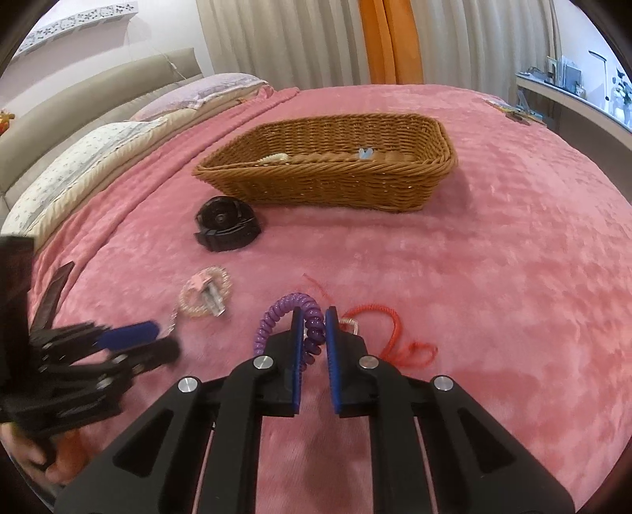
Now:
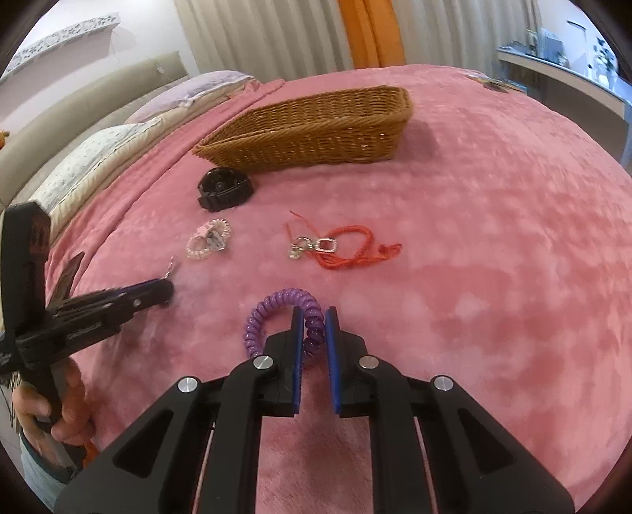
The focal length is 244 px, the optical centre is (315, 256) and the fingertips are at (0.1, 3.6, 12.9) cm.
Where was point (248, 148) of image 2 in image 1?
[257, 179]
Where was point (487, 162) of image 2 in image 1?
[523, 222]
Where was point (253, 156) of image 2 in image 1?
[262, 187]
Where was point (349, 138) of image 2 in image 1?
[380, 184]
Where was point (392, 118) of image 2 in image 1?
[435, 169]
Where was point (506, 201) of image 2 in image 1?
[543, 280]
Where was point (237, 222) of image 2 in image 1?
[240, 273]
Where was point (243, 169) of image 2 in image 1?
[250, 199]
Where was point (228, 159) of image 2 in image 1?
[233, 187]
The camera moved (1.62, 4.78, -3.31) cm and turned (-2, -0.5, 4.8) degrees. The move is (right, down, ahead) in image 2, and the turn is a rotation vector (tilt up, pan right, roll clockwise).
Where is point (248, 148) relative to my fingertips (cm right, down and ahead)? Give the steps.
In image 1: (257, 179)
Lens distortion: too large to triangulate
Depth ≈ 26.8 cm
Right of the camera ≈ -8.1 cm
Down from the camera ≈ -13.1 cm
Offset = (right, down, depth) - fingertips = (-8.1, -13.1, 26.8) - (0.1, 3.6, 12.9) = (-8.2, -16.7, 13.9) cm
Would closing now pinch that exact spot? no
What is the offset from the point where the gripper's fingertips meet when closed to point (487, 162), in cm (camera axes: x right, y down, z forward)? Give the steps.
In image 1: (523, 222)
Lens distortion: too large to triangulate
Depth ≈ 21.0 cm
Right of the camera ≈ 19.6 cm
Down from the camera ≈ -10.7 cm
Offset = (right, down, depth) - fingertips = (19.6, -10.7, 21.0) - (0.1, 3.6, 12.9) = (19.5, -14.3, 8.1) cm
Would closing now pinch that exact spot? no
